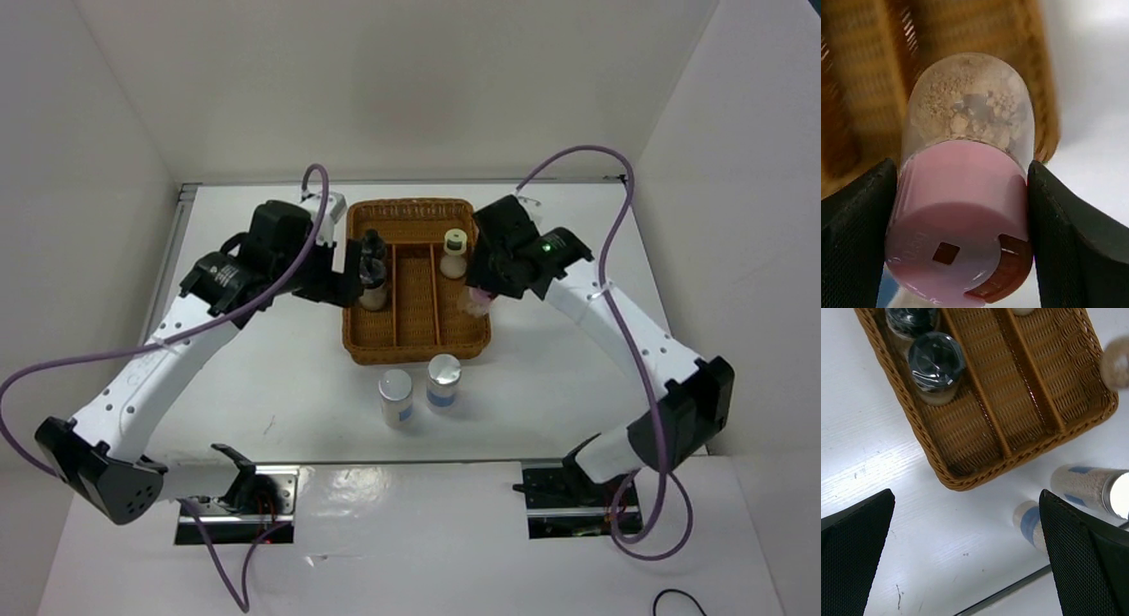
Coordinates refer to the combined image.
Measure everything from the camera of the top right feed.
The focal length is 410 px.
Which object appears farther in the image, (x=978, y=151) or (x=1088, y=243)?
(x=978, y=151)

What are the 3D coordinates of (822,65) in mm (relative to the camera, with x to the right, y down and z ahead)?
(-128, -74, 340)

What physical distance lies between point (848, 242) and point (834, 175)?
25.4 cm

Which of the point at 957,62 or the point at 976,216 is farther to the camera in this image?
the point at 957,62

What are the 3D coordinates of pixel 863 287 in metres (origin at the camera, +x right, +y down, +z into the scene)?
(-0.030, 0.036, 0.115)

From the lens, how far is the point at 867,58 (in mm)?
345

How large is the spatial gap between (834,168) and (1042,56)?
0.633 feet

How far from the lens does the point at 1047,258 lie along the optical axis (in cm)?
11.1

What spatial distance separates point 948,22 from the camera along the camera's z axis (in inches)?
12.59

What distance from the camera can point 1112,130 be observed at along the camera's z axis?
0.329 m

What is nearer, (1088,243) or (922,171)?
(1088,243)

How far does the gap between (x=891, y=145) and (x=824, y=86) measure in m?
0.076

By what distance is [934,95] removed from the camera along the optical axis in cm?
20.4

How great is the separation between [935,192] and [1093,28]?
0.238 metres

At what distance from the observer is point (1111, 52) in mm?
309

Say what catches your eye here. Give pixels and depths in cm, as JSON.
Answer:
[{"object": "pink-lidded bottle", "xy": [963, 182], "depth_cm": 12.1}]

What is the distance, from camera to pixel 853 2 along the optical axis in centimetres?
33.2

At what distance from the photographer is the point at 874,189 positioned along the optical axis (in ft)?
0.403
